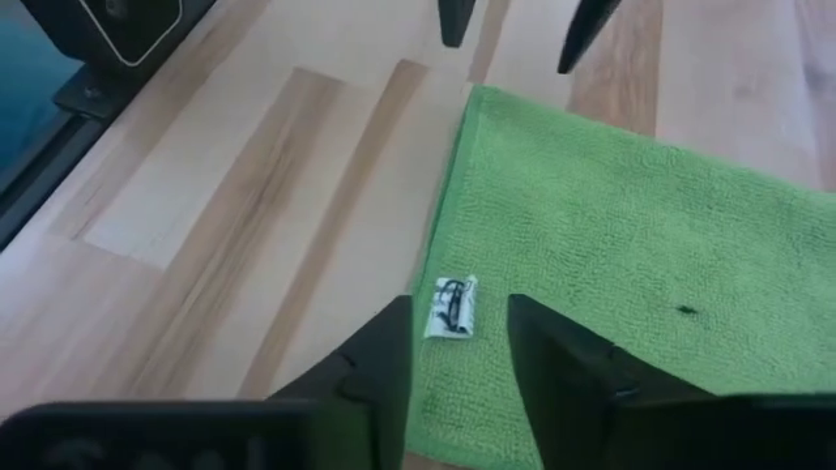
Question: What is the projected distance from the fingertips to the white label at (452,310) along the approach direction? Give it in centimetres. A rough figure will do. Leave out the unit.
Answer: 4

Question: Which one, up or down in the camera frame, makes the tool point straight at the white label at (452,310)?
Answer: down

